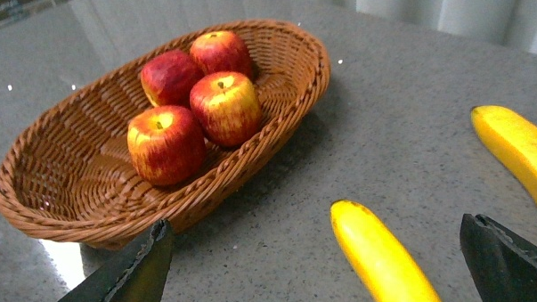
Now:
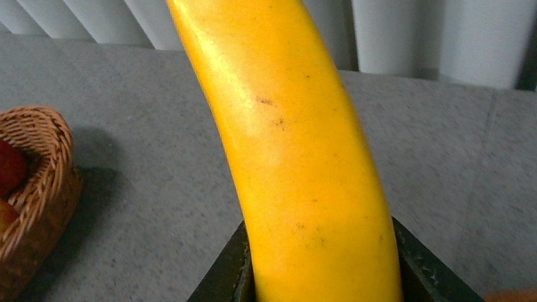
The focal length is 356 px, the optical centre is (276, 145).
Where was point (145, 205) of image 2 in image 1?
[378, 133]
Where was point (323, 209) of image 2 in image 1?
out of view
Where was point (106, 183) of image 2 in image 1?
[328, 107]
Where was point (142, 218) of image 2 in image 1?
[377, 142]
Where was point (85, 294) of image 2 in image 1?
[326, 191]
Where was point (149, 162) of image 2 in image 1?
[373, 99]
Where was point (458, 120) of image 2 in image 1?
out of view
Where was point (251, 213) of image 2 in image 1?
moved
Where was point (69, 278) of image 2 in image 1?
[304, 174]
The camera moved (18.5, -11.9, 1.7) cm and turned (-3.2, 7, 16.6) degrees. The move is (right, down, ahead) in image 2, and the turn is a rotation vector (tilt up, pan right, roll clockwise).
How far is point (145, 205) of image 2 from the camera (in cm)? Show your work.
In image 1: (378, 133)
Lens distortion: small
Without the rotation = (378, 133) rotated by (3.2, -7, -16.6) degrees = (323, 92)
Parallax in x = 323 - 145 = 178 px
Pixels from centre = 323 - 276 = 47 px
Depth = (focal length · move right - pixels from centre · move ahead) / parallax = (356 · 18.5 - 47 · 1.7) / 178 = (6586 - 79.9) / 178 = 6506.1 / 178 = 36.6 cm
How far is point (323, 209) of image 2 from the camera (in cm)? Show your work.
In image 1: out of view, so can't triangulate
Depth by eye ≈ 7.2 cm
